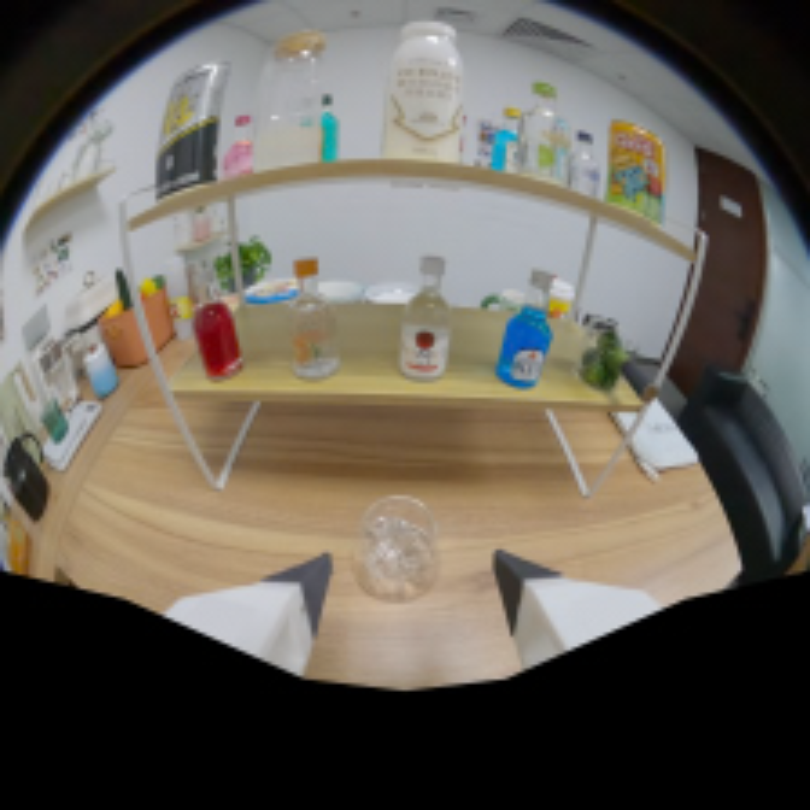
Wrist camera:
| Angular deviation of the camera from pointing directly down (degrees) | 51 |
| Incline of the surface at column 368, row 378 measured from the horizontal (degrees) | 1 |
